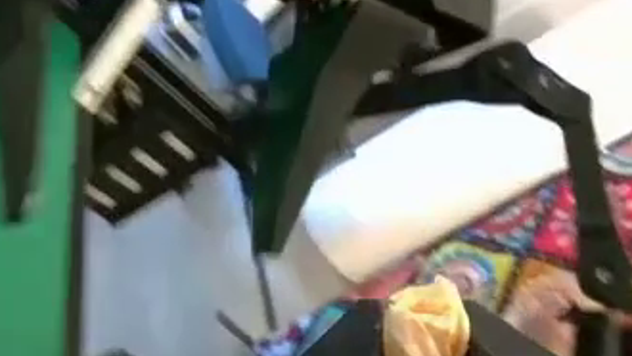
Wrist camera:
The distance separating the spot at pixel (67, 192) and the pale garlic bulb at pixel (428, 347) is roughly 0.45 m.
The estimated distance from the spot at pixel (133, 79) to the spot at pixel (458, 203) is 2.41 m.
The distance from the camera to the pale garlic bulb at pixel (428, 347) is 0.09 m.
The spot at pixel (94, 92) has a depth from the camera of 0.58 m.
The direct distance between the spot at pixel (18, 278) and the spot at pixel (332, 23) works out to 0.31 m.
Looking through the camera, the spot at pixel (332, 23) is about 0.19 m away.
